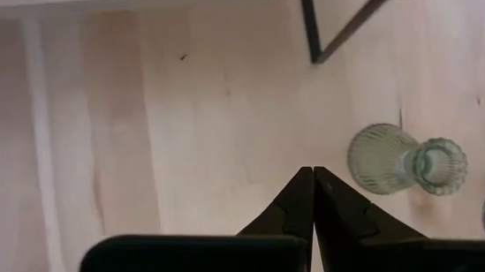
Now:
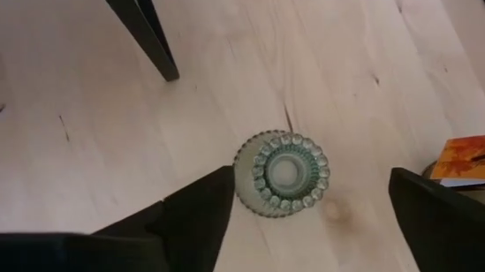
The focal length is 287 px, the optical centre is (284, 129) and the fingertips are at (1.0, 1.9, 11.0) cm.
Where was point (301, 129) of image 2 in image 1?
[408, 127]
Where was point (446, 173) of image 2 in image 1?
out of view
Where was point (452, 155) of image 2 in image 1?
out of view
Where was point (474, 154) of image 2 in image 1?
out of view
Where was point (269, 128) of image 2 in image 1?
[386, 121]
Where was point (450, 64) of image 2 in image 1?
out of view
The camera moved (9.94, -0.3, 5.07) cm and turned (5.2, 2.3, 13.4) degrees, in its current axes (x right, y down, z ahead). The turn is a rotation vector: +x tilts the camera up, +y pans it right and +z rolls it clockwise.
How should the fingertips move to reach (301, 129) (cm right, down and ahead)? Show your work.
Same point in image 1: (408, 127)
Lens distortion: small
Without the rotation = (408, 127) rotated by (-5.2, -2.3, -13.4) degrees = (394, 126)
Parallax in x = 394 − 301 = 93 px
Pixels from centre = 394 − 284 = 110 px
Depth = (focal length × move right − pixels from centre × move ahead) / parallax = (287 × 9.94 − 110 × 5.07) / 93 = (2852.78 − 557.7) / 93 = 2295.08 / 93 = 24.7 cm
Right of the camera = (x − centre x) × depth / focal length = (301 − 284) × 24.7 / 287 = 1.5 cm
Down from the camera = (y − centre y) × depth / focal length = (129 − 129) × 24.7 / 287 = 0.0 cm
Offset = (right, down, depth) − fingertips = (1.5, 0.0, 24.7) − (1.0, 1.9, 11.0) = (0.5, -1.9, 13.7) cm
Between the fingers? no
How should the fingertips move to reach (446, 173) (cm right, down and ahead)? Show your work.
Same point in image 1: out of view, so can't triangulate
Estimated depth ≈ 20.3 cm
Right of the camera = (x − centre x) × depth / focal length = (446 − 284) × 20.3 / 287 = 11.5 cm
Down from the camera = (y − centre y) × depth / focal length = (173 − 129) × 20.3 / 287 = 3.1 cm
Offset = (right, down, depth) − fingertips = (11.5, 3.1, 20.3) − (1.0, 1.9, 11.0) = (10.5, 1.2, 9.3) cm
Between the fingers? no
